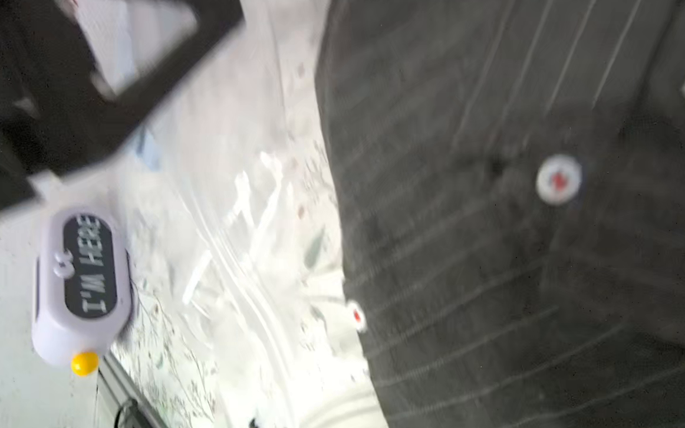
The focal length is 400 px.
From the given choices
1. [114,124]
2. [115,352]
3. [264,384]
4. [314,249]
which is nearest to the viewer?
[114,124]

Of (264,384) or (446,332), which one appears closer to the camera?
(446,332)

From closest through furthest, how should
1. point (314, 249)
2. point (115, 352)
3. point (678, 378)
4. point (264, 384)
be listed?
point (678, 378) < point (314, 249) < point (264, 384) < point (115, 352)

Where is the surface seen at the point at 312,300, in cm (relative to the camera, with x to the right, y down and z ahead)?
(-2.0, 5.4, 26.1)

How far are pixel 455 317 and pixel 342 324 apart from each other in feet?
0.380

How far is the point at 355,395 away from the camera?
0.735 ft

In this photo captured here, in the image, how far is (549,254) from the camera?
0.116m

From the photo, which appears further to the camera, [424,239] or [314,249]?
[314,249]

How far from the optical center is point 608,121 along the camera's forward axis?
4.50 inches

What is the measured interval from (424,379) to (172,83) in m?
0.132

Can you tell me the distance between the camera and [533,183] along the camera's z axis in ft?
0.395

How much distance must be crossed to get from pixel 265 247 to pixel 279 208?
32mm

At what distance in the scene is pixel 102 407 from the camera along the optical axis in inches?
25.35

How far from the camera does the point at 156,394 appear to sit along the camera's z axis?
462 mm

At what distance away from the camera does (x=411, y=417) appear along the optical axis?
0.493ft

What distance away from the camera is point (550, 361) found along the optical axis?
0.114 metres

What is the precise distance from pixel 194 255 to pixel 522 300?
362mm

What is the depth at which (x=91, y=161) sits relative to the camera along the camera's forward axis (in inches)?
4.65

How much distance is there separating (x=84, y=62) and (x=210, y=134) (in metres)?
0.303

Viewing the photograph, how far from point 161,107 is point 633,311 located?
15.3 cm

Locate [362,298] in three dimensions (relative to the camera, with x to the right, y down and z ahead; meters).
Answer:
(0.008, 0.033, 0.163)

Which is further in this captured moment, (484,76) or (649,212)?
(484,76)

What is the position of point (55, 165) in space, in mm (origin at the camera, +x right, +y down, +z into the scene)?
(-81, -13, 114)
